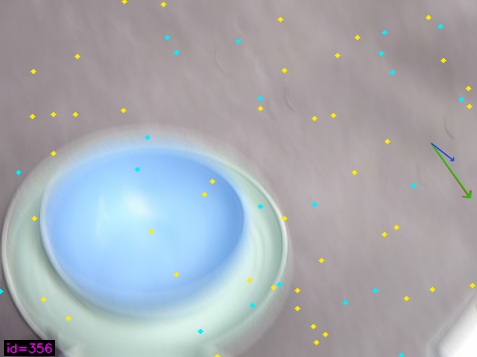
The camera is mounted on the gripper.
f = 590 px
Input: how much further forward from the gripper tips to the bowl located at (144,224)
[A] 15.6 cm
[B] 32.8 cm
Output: B
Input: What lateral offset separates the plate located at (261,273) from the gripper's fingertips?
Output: left: 1.8 cm
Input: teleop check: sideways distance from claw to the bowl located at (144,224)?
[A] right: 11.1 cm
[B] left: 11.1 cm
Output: B
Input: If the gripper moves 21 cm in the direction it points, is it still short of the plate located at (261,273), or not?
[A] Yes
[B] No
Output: A
